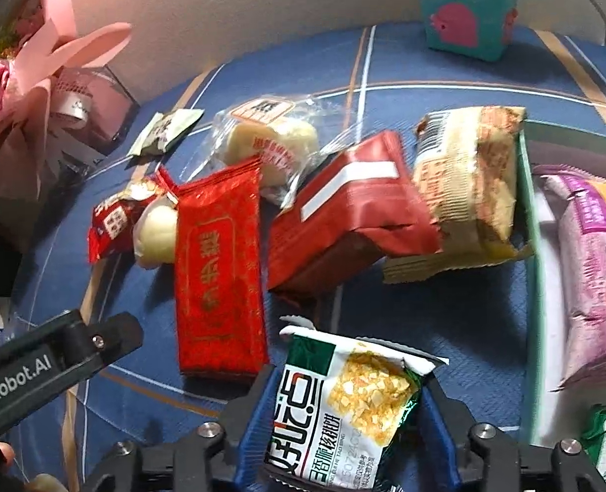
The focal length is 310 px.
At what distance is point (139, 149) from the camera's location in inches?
11.82

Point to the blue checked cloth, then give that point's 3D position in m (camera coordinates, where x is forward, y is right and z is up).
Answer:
[477,319], at (0.116, 0.077, -0.031)

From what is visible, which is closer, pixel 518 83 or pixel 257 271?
pixel 257 271

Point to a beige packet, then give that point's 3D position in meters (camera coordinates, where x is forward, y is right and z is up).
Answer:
(472,180), at (0.100, 0.062, 0.027)

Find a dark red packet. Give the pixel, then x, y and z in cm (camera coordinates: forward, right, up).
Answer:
(353, 220), at (10.7, 1.8, 0.9)

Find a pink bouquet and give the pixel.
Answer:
(25,86)

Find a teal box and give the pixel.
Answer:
[467, 11]

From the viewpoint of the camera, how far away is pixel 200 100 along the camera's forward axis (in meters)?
0.32

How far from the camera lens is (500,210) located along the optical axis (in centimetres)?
10.7

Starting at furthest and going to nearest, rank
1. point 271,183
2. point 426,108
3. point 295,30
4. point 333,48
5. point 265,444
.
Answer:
point 295,30 → point 333,48 → point 426,108 → point 271,183 → point 265,444

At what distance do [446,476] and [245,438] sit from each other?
56 mm

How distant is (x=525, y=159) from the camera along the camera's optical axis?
0.359 ft

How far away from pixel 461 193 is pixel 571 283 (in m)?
0.06

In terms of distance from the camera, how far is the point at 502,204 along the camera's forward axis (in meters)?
0.11

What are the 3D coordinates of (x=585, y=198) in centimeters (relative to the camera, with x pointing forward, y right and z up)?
(8.6, 11.5, 2.6)

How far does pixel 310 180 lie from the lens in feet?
0.50

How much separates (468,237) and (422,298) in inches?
1.61

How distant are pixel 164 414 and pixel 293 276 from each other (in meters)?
0.12

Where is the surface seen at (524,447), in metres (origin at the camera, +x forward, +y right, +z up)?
(0.056, 0.063, -0.056)

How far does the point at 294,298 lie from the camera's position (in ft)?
0.46

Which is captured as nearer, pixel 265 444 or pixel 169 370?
pixel 265 444

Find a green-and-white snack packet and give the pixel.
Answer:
[353,408]

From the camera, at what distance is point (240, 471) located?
6.1cm
